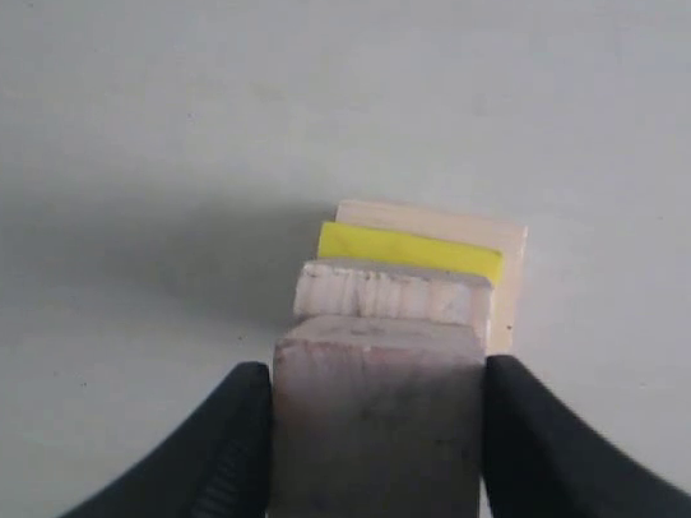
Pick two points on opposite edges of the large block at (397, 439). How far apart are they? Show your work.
Physical size: about 3.6 cm
Endpoints: (274, 435), (478, 443)
Size in pixels = sqrt((478 - 274)^2 + (443 - 435)^2) = 204 px
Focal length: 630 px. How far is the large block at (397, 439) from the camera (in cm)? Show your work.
Distance from the camera = focal length * physical size / size in pixels = 630 * 3.6 / 204 = 11.1 cm
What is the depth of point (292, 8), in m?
0.35
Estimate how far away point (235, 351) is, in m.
0.36
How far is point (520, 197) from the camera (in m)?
0.33
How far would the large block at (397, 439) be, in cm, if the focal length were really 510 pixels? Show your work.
Distance from the camera = focal length * physical size / size in pixels = 510 * 3.6 / 204 = 9.0 cm
